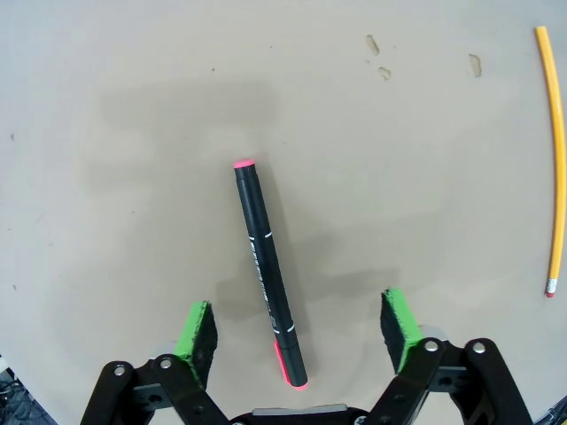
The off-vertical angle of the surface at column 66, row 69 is 90°.
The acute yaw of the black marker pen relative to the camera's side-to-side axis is 78°.
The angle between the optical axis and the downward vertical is 17°.
